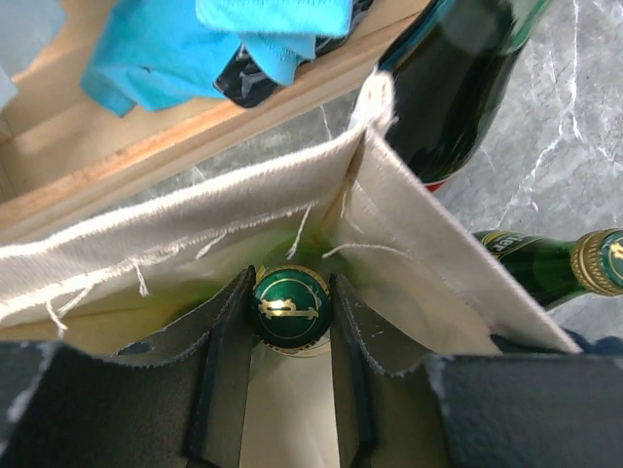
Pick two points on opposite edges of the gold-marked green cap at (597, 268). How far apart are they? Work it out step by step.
Actual size ≈ 2.6 cm
Opposite edges: (597, 231), (597, 292)
Size in pixels = 292 - 231 = 61 px
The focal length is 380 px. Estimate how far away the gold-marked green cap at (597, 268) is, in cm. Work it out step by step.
Depth = focal length × actual size / size in pixels = 380 × 2.6 / 61 = 16.2 cm
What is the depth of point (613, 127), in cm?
36.7
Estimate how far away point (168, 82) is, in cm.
33.4
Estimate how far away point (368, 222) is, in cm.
10.4
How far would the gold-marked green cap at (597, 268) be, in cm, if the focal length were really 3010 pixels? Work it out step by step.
Depth = focal length × actual size / size in pixels = 3010 × 2.6 / 61 = 128.3 cm
